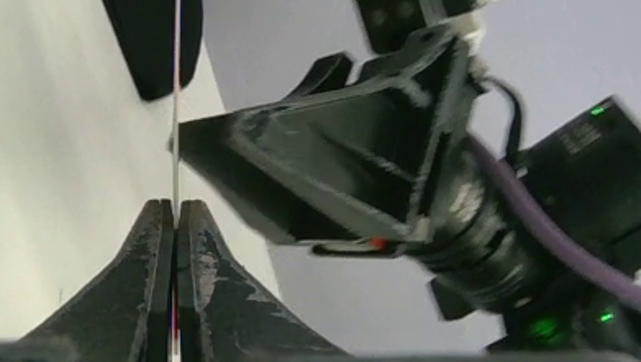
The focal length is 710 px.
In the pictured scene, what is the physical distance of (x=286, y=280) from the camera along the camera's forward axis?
821 millimetres

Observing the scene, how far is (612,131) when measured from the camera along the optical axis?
1.162ft

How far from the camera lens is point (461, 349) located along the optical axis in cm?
80.2

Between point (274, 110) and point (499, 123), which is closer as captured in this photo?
point (274, 110)

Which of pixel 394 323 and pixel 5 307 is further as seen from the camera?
pixel 394 323

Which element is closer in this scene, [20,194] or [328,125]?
[328,125]

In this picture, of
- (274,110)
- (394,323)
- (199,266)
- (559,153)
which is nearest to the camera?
(199,266)

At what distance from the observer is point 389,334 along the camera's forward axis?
2.666 feet

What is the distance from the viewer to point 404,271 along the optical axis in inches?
31.40

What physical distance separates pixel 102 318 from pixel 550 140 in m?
0.317

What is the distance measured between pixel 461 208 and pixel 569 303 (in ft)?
0.272

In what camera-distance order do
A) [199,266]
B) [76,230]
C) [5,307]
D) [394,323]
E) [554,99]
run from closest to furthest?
1. [199,266]
2. [5,307]
3. [76,230]
4. [554,99]
5. [394,323]

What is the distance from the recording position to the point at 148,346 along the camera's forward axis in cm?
7.5

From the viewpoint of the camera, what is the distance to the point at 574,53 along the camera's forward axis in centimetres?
71.9

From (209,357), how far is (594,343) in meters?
0.328

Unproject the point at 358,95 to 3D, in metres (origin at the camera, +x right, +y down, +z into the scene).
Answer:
(0.014, -0.034, 0.285)

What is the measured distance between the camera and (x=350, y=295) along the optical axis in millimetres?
813

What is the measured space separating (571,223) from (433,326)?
459mm

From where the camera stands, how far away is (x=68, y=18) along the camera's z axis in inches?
18.01

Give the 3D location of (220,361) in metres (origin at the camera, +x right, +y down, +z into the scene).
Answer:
(-0.010, 0.017, 0.069)

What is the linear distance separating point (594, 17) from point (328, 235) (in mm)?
505

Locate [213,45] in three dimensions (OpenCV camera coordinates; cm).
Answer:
(-12.1, -15.4, 78.5)

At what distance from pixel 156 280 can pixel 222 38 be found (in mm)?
714
